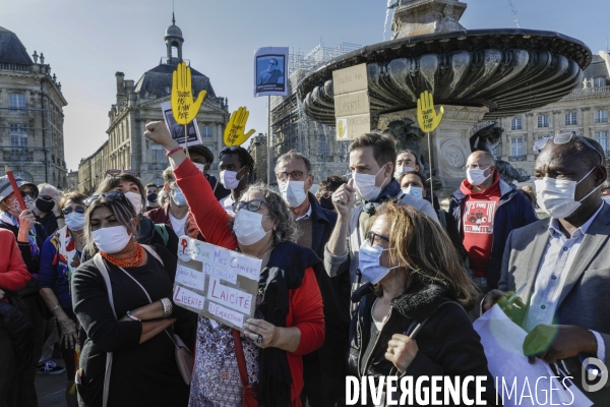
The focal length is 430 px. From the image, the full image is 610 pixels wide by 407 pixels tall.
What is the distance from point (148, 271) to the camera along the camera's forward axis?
2.62 metres

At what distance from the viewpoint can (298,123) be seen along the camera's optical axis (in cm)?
3041

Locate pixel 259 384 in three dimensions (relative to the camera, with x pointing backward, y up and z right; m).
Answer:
(-2.07, -0.86, -0.22)

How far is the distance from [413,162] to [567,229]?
2928mm

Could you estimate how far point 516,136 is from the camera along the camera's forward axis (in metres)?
57.1

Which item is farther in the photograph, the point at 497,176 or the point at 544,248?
the point at 497,176

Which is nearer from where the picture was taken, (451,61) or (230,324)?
(230,324)

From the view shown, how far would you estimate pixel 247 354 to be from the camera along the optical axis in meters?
2.19

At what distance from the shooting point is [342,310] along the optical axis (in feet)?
8.73

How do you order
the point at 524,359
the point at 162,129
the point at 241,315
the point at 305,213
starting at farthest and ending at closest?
the point at 305,213, the point at 162,129, the point at 241,315, the point at 524,359

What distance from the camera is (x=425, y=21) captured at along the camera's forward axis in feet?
28.5

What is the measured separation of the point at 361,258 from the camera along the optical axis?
198 cm

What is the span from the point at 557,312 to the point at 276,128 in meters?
36.0

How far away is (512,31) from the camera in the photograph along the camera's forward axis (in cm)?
566

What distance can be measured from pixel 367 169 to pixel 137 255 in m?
1.52

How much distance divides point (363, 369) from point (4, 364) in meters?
2.83

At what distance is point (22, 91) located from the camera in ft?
154

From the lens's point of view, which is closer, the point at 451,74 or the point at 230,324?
the point at 230,324

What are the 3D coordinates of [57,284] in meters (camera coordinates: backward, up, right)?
(-3.65, -0.68, -2.08)

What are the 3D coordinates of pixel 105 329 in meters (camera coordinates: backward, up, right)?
(-2.31, -0.67, -1.06)

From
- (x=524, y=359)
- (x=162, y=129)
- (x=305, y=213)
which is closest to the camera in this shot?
(x=524, y=359)

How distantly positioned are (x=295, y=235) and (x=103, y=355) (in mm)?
1266

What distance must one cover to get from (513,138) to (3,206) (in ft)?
203
